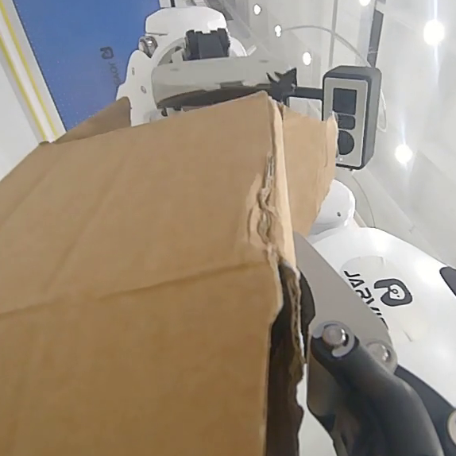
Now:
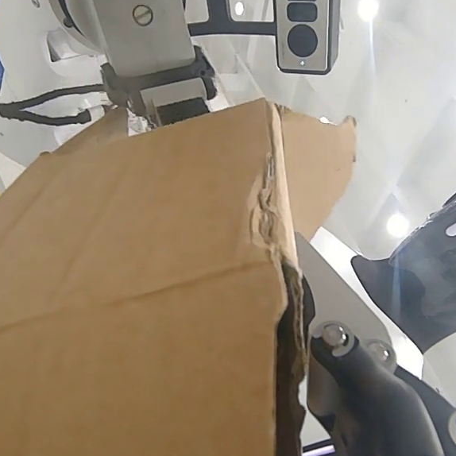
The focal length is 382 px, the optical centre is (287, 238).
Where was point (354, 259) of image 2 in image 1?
[444, 270]
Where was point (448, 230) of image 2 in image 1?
out of view
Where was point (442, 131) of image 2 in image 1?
out of view
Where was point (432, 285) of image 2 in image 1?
out of view
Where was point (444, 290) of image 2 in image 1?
out of view
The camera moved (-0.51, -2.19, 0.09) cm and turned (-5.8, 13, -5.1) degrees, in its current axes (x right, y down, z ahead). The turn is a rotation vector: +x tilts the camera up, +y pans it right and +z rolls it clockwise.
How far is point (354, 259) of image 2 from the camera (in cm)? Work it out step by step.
Match in image 1: (444, 270)
Lens distortion: small
Without the rotation = (444, 270) rotated by (5.8, -13, 5.1) degrees = (348, 240)
Parallax in y = 240 - 259 = -19 px
Pixels from centre = 240 - 238 = 2 px
Depth = (focal length * move down - pixels from centre * move ahead) / parallax = (382 * (-2.19) - 2 * 0.09) / (-19) = (-836.58 - 0.18) / (-19) = -836.76 / (-19) = 44.0 cm
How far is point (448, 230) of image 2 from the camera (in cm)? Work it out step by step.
Match in image 1: out of view, so can't triangulate
Depth ≈ 44.9 cm
